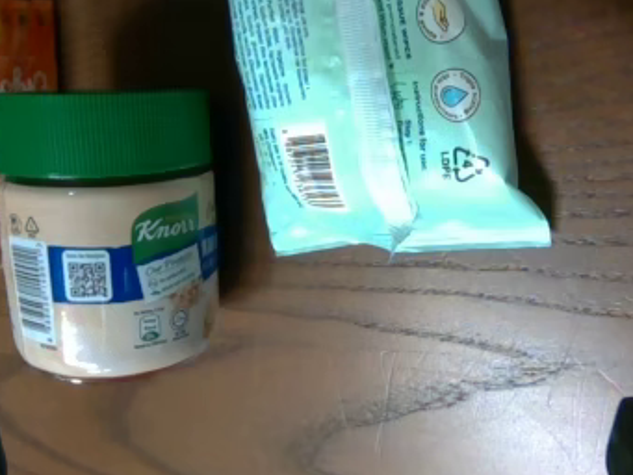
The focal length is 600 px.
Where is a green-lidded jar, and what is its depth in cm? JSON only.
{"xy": [103, 154], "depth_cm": 15.9}
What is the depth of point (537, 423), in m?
0.179
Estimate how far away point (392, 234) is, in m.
0.173
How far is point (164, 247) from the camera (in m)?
0.172
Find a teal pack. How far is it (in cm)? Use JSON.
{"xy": [370, 39], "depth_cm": 15.0}
